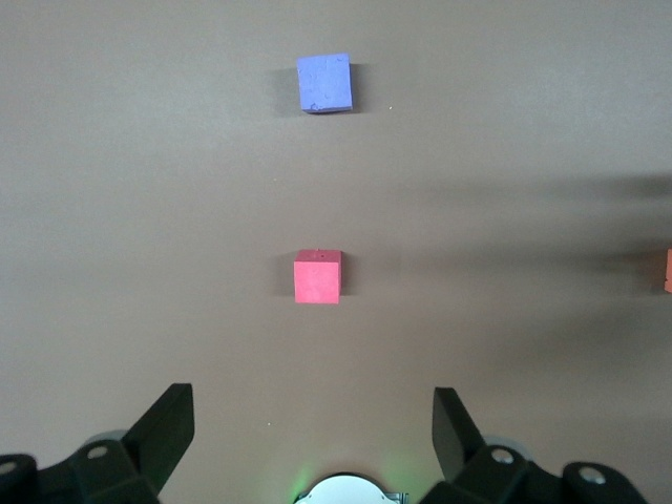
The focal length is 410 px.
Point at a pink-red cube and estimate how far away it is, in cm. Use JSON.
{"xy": [316, 267], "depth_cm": 53.8}
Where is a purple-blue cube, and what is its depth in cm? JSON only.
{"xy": [326, 91], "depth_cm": 47.9}
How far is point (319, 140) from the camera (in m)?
0.552
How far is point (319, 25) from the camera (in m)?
0.514
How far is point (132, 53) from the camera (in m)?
0.532
